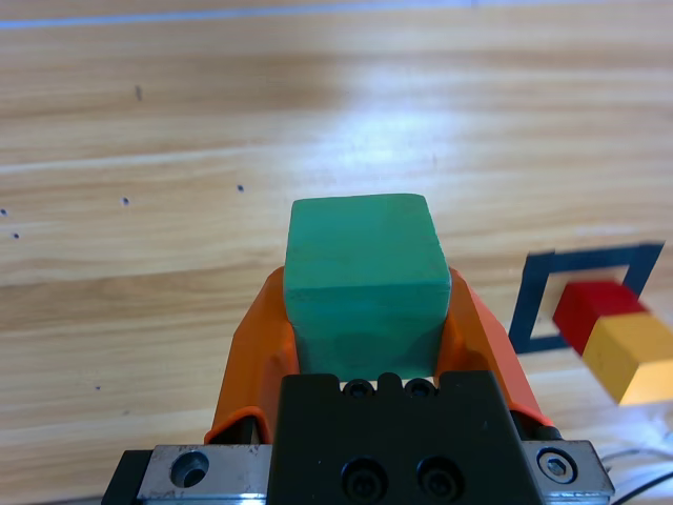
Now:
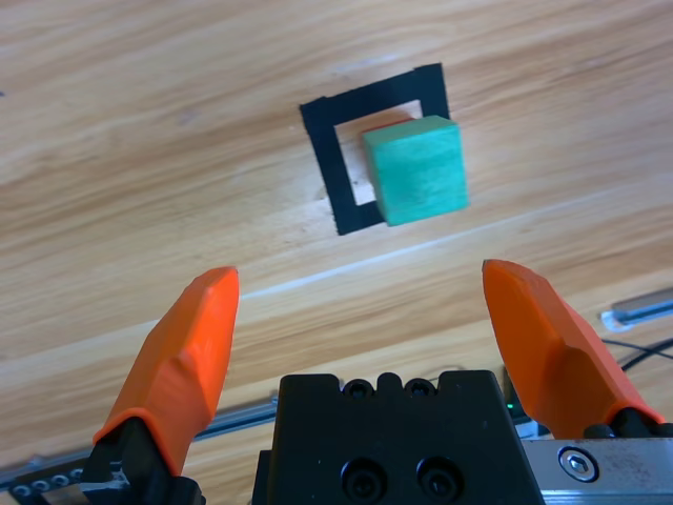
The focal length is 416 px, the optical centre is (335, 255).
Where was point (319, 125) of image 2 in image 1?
[536, 271]
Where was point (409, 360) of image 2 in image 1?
hidden
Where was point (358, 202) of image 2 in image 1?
[531, 335]
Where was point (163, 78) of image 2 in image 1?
hidden
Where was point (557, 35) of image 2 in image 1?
out of view
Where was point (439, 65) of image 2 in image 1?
[661, 245]
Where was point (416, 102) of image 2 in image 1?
[626, 267]
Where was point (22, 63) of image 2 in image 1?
[281, 166]
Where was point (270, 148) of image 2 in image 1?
[483, 282]
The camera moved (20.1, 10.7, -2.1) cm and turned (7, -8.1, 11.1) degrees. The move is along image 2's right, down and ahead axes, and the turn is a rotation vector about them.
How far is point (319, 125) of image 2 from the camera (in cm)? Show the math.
Match in image 1: (536, 271)
Lens distortion: small
With the camera's turn undone = (536, 271) rotated by (-7, 8.1, -11.1) degrees = (620, 277)
Disparity in x = 620 - 319 = 301 px
Pixels from centre = 620 - 335 = 285 px
Depth = (focal length * move right - pixels from centre * move ahead) / disparity = (416 * 20.1 - 285 * (-2.1)) / 301 = (8361.6 - (-598.5)) / 301 = 8960.1 / 301 = 29.8 cm
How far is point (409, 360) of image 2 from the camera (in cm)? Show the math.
Match in image 1: hidden, so can't triangulate
Estimated depth: about 38.9 cm
